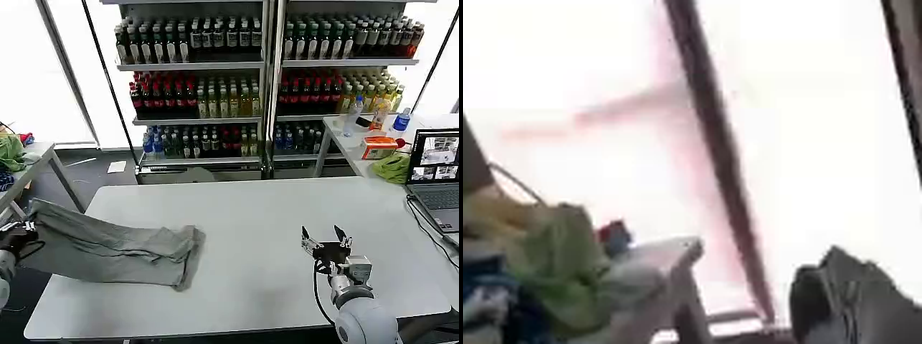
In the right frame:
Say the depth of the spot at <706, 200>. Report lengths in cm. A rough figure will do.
221 centimetres

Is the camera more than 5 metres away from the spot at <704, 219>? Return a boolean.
False

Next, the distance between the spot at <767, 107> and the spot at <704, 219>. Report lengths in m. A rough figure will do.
0.43 metres

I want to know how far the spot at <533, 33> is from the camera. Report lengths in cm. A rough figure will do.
227 centimetres

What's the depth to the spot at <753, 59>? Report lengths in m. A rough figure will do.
2.00 metres

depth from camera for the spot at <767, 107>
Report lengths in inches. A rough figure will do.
80 inches

